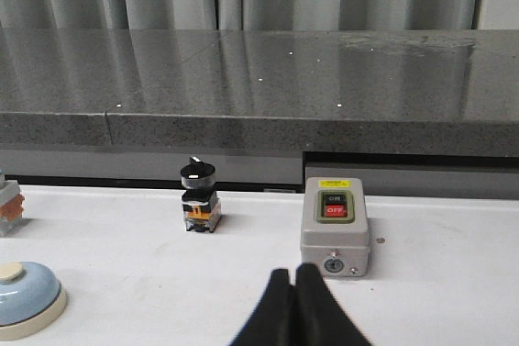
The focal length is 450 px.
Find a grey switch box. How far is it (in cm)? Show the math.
Location: (335, 225)
Edge pixels: (302, 226), (368, 226)
Size in the image = 368 - 302 = 66 px
True size ≈ 5.6 cm
Distance = focal length * true size / size in the image = 450 * 5.6 / 66 = 38.2 cm
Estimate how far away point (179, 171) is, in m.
0.547
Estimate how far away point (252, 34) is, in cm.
101.1
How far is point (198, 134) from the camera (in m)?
0.508
